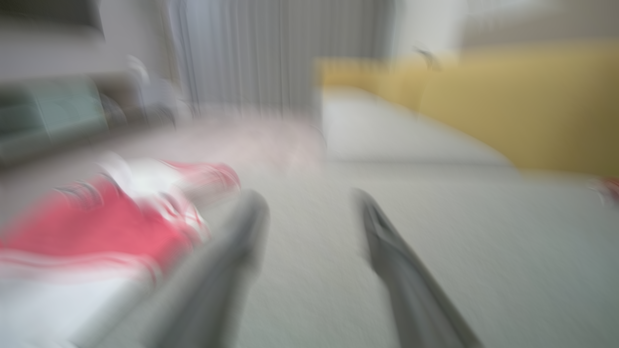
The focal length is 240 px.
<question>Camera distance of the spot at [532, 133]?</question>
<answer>69.2 cm</answer>
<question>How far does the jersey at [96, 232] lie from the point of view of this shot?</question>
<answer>25.8 cm</answer>
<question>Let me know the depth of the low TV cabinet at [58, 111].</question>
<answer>146.6 cm</answer>
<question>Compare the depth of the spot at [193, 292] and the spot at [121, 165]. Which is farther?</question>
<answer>the spot at [121, 165]</answer>
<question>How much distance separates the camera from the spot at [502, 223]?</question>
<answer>29.4 cm</answer>
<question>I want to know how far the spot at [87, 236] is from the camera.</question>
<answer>25.2 cm</answer>
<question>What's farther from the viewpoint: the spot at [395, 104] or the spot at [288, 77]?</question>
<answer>the spot at [288, 77]</answer>
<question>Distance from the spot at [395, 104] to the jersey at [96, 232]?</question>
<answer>198.2 cm</answer>
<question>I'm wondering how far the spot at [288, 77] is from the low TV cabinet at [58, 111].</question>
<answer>268.5 cm</answer>
